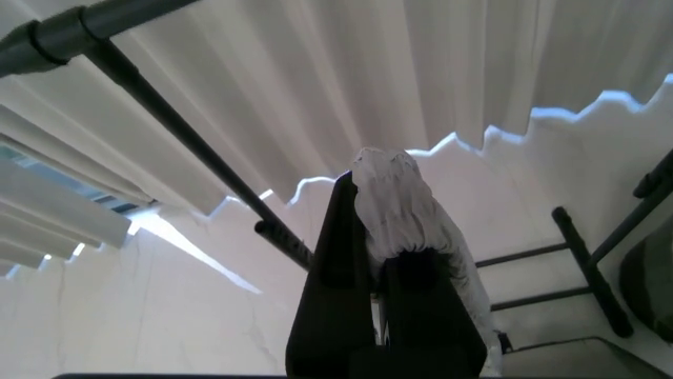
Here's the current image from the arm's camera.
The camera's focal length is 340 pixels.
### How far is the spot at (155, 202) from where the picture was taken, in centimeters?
Roughly 173.8 cm from the viewpoint.

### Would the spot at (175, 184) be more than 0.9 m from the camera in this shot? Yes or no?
yes

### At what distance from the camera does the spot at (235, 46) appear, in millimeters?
Somewhere near 942 mm.

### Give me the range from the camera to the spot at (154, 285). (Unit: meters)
Estimated at 1.499 m.

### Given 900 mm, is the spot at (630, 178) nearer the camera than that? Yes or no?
no

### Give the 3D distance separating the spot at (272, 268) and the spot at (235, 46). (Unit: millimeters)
The distance is about 833 mm.

